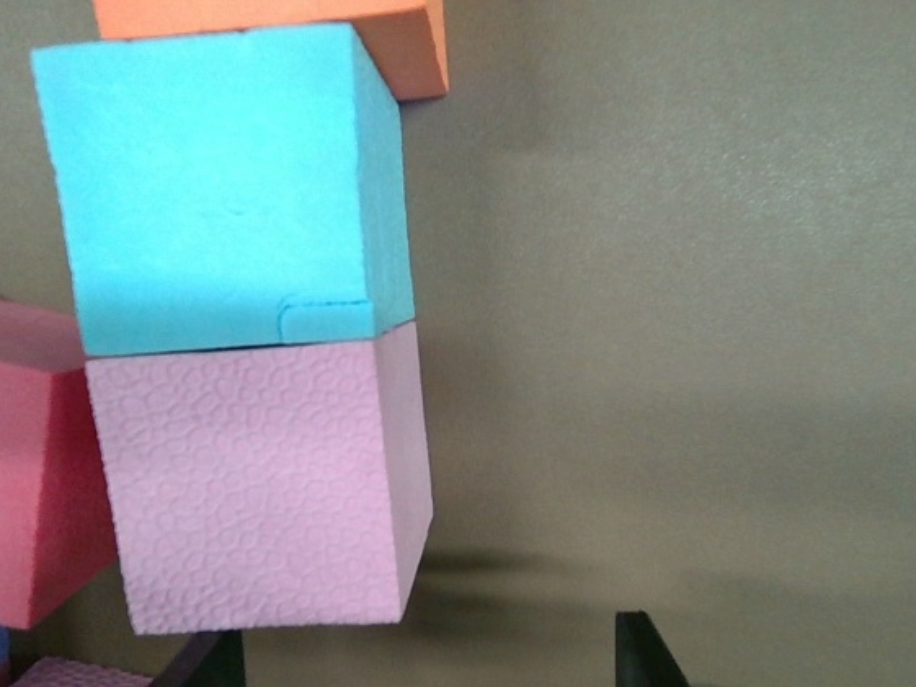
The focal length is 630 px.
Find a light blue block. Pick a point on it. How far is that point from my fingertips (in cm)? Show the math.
Where the fingertips would meet: at (430, 624), depth ≈ 16.4 cm
Light blue block: at (231, 162), depth ≈ 11.7 cm
Ahead = object depth − fingertip depth = 11.7 − 16.4 = -4.7 cm
Right of the fingertips ≈ -3.4 cm
Down from the fingertips ≈ -10.3 cm
Straight-line distance = √(ahead² + right² + down²) = √((-4.7)² + (-3.4)² + (-10.3)²) = 11.8 cm
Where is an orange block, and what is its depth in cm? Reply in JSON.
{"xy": [400, 31], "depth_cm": 12.7}
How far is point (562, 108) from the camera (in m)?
0.172
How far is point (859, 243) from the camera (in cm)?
17.5
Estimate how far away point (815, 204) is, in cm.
17.4
